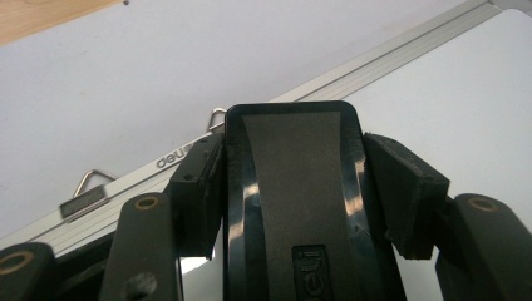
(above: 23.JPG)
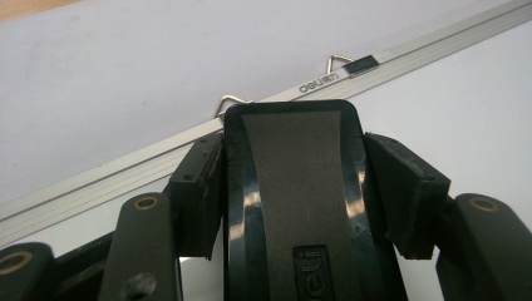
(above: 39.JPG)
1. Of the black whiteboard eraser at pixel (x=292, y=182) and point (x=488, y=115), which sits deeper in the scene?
point (x=488, y=115)
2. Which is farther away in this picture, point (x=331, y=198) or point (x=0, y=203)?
point (x=0, y=203)
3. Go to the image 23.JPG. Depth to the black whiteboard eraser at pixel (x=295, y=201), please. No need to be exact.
3 inches
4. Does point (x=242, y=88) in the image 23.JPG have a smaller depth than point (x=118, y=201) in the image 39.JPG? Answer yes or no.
no
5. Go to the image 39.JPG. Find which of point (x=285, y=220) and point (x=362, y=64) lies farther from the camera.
point (x=362, y=64)
